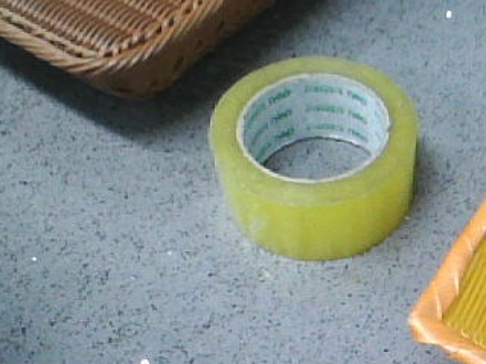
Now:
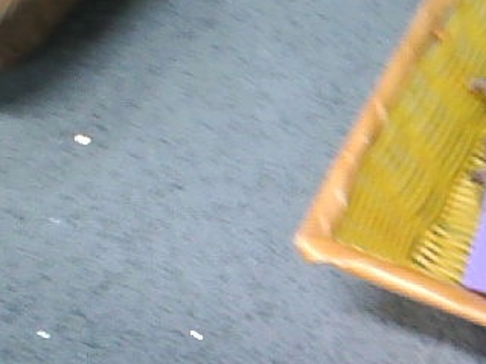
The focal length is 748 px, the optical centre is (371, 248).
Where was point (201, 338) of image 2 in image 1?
out of view
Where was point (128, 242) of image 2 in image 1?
[234, 287]
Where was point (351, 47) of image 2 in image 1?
[468, 129]
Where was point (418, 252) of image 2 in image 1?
out of view
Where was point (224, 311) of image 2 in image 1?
out of view
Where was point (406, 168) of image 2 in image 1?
out of view
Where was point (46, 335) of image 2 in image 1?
out of view
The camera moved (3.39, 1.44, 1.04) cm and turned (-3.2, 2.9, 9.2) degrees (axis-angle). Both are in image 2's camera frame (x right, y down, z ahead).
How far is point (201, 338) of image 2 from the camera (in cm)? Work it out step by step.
In image 1: out of view, so can't triangulate
Depth ≈ 35.4 cm
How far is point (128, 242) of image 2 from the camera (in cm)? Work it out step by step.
In image 1: (234, 287)
Lens distortion: small
Without the rotation = (234, 287) rotated by (3.2, -2.9, -9.2) degrees = (200, 270)
Disparity in x = 200 − 128 = 72 px
Pixels from centre = 200 − 371 = -171 px
Depth = (focal length × move right − pixels from centre × move ahead) ÷ disparity = (748 × 3.39 − (-171) × 1.04) ÷ 72 = (2535.72 − (-177.84)) ÷ 72 = 2713.56 ÷ 72 = 37.7 cm
